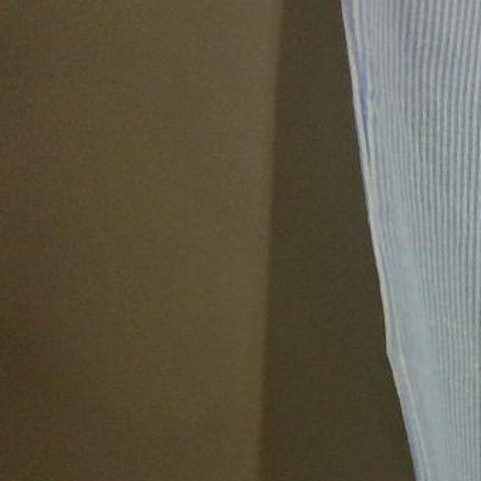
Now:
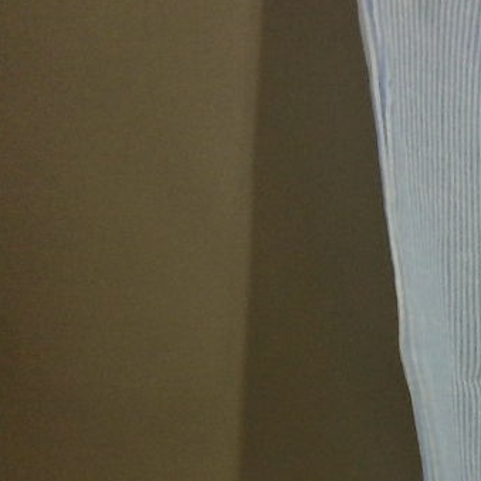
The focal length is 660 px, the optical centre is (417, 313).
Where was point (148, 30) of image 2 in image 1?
[165, 25]
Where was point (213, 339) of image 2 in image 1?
[236, 348]
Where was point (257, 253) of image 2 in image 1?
[280, 256]
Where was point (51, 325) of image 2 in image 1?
[67, 335]
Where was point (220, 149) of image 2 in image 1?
[241, 149]
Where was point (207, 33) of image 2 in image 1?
[227, 27]
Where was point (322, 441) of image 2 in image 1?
[350, 454]
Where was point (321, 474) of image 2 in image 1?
out of view
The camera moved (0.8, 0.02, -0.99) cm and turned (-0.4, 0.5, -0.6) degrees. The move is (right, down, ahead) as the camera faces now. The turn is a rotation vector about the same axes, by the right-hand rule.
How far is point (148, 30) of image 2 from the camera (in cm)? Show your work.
Same point in image 1: (165, 25)
Lens distortion: small
With the camera's turn undone = (165, 25) rotated by (0.4, -0.5, 0.6) degrees = (161, 16)
Shift in y = 16 - 30 = -14 px
Pixels from centre = 16 - 313 = -297 px
Depth = (focal length * move down - pixels from centre * move ahead) / shift = (660 * 0.02 - (-297) * (-0.99)) / (-14) = (13.2 - 294.03) / (-14) = -280.83 / (-14) = 20.1 cm
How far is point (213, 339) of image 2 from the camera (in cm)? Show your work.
Same point in image 1: (236, 348)
Lens distortion: small
With the camera's turn undone = (236, 348) rotated by (0.4, -0.5, 0.6) degrees = (230, 342)
Shift in x = 230 - 213 = 17 px
Pixels from centre = 230 - 417 = -187 px
Depth = (focal length * move right - pixels from centre * move ahead) / shift = (660 * 0.8 - (-187) * (-0.99)) / 17 = (528 - 185.13) / 17 = 342.87 / 17 = 20.2 cm
